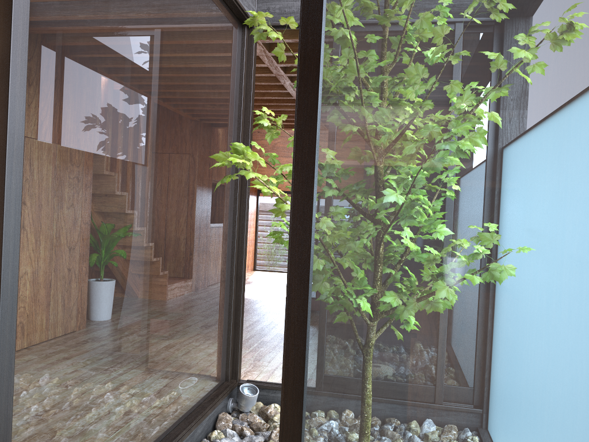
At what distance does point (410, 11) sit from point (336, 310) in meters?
0.64

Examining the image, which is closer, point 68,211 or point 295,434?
point 295,434

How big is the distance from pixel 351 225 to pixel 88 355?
3.85 ft

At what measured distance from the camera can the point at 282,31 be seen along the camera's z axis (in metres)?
3.51

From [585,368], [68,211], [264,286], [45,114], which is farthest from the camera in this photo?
[264,286]

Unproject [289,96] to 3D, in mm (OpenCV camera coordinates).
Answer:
(-142, -1305, 5221)

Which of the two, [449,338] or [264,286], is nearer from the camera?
[449,338]

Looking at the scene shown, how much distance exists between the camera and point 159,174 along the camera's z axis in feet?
7.22

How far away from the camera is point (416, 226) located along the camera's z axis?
1.05 metres

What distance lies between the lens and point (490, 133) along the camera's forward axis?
40.3 inches

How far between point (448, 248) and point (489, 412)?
0.34m

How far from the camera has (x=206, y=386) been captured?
290 centimetres

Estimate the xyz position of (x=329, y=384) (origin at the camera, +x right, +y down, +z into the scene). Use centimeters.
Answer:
(6, 34, 109)

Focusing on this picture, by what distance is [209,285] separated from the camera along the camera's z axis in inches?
113

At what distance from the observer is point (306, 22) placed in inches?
42.3

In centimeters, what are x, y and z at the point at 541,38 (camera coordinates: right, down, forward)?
(47, -36, 101)

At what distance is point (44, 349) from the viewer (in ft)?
5.03

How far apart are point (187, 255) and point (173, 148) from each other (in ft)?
1.80

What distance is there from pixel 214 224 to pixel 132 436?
3.96 ft

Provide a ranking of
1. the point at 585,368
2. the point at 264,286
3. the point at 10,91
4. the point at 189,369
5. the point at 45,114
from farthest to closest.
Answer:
the point at 264,286 > the point at 189,369 > the point at 45,114 > the point at 10,91 > the point at 585,368

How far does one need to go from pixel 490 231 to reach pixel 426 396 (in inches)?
14.3

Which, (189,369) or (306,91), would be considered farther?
(189,369)

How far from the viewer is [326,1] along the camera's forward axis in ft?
3.56
